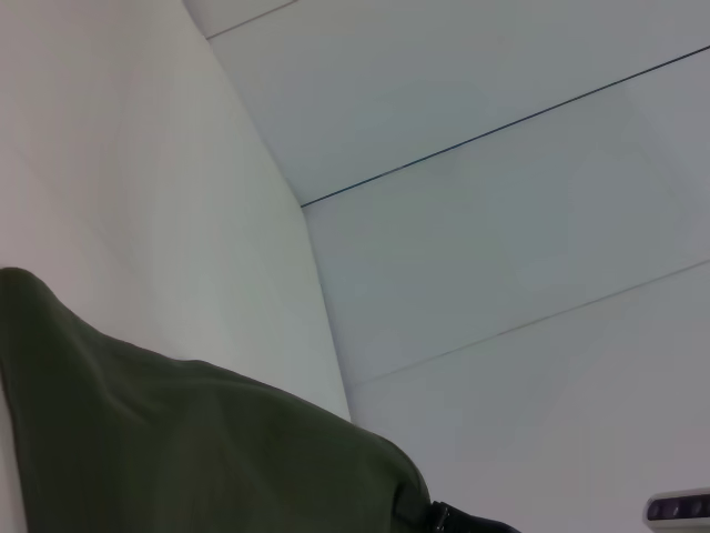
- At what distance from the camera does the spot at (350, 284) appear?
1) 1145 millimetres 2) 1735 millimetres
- 1
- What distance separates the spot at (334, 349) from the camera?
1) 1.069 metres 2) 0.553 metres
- 1
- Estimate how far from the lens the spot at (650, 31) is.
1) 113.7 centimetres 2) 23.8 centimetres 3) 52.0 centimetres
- 1
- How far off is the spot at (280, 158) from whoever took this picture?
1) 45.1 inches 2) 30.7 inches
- 1
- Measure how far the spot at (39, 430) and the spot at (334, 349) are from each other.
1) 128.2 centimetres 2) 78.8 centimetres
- 2
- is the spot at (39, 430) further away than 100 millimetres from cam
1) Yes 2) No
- 1
